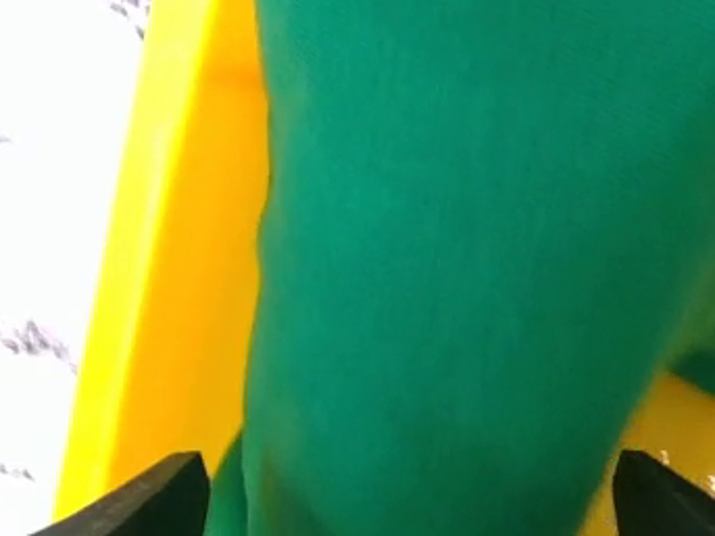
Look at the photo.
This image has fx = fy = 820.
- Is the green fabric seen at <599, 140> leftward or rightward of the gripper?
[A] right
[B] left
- A
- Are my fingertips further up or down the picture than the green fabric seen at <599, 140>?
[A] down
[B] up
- A
